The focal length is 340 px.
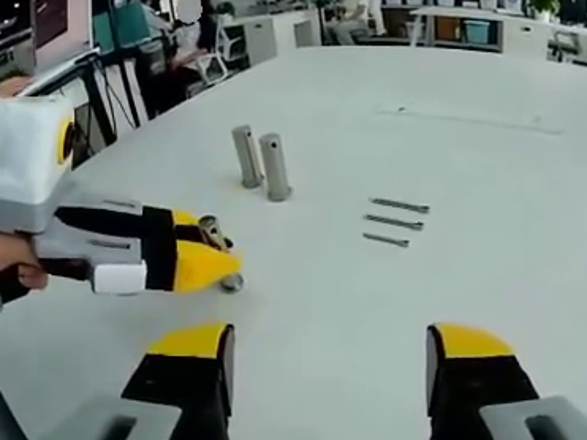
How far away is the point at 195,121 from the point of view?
57.1cm

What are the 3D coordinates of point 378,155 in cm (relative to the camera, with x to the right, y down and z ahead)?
(10.1, -7.5, 38.0)

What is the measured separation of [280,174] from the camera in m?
0.320

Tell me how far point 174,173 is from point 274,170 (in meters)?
0.168

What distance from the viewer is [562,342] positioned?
0.509 feet

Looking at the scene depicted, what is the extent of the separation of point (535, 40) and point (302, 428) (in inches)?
121.18

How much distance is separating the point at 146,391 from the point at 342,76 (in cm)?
73.4

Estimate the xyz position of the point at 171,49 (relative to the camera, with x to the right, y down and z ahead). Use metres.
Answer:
(-0.947, -1.259, 2.174)

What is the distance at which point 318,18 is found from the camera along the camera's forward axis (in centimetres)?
348.6

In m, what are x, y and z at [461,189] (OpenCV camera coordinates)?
(0.167, -0.028, 0.303)

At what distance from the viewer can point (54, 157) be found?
0.141m

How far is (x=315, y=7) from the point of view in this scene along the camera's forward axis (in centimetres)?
343.8

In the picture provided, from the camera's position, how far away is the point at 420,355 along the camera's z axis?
0.597 ft

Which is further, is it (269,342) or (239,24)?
(239,24)

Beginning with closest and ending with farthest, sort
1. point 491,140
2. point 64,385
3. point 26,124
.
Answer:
point 26,124
point 64,385
point 491,140

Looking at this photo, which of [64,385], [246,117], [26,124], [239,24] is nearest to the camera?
[26,124]

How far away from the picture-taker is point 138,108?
190.2 centimetres

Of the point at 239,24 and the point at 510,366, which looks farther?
the point at 239,24

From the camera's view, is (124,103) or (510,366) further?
(124,103)

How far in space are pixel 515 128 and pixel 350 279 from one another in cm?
35.8

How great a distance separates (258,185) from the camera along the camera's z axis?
36.1 centimetres

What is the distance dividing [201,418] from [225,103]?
637mm

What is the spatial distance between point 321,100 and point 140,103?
1776 mm
